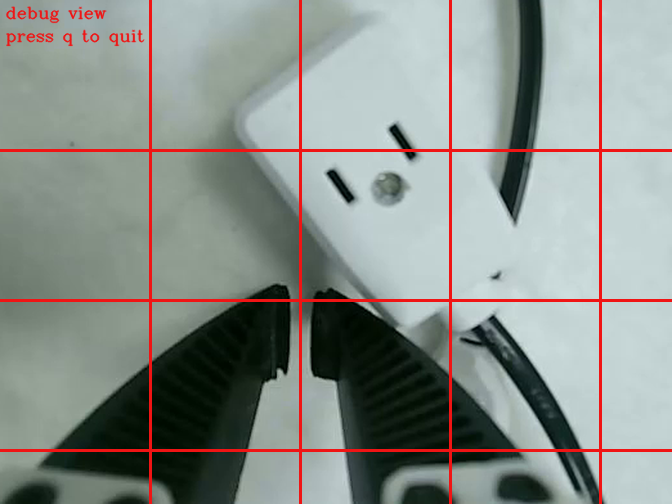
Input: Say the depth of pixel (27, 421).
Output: 5.5 in from the camera.
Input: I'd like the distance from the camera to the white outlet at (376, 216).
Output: Close to 4.4 in.
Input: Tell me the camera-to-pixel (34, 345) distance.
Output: Estimated at 5.4 in.
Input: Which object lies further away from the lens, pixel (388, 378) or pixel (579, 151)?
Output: pixel (579, 151)
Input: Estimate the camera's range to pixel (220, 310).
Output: Estimated at 5.4 in.
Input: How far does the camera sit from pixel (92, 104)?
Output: Pixel (92, 104) sits about 4.8 in away.
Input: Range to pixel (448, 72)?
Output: The depth is 4.7 in.
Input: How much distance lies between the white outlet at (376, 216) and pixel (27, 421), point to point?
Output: Looks like 3.9 in.
